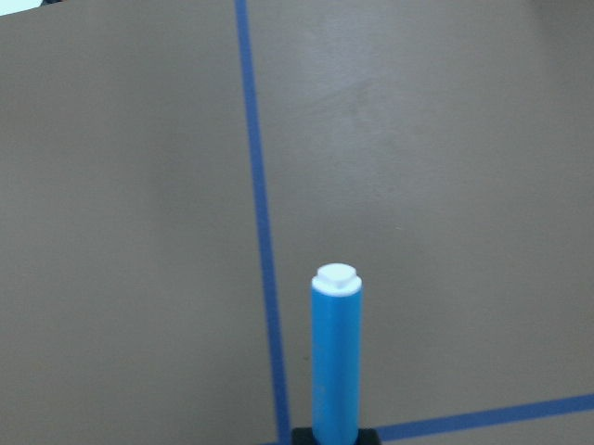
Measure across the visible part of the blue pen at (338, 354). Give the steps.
True size ≈ 1.5 cm
Endpoints: (313, 354), (359, 354)
Apparent size = 359 - 313 = 46 px
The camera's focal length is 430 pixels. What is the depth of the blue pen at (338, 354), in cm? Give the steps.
Distance from the camera = focal length · true size / apparent size = 430 · 1.5 / 46 = 14.0 cm
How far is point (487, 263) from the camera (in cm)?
31.2
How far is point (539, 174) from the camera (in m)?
0.323
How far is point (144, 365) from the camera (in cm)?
32.0
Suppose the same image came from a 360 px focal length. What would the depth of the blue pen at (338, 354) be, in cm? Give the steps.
Distance from the camera = focal length · true size / apparent size = 360 · 1.5 / 46 = 11.7 cm
